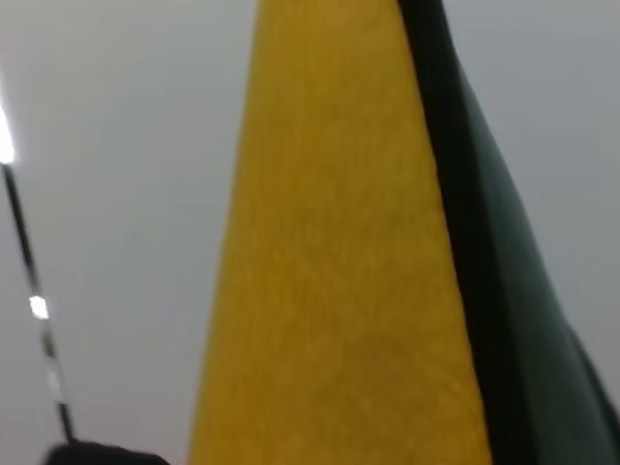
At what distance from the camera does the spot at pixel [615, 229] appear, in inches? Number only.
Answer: 19.6
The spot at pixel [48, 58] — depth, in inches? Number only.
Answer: 18.5
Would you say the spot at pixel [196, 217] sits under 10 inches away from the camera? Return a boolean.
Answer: false
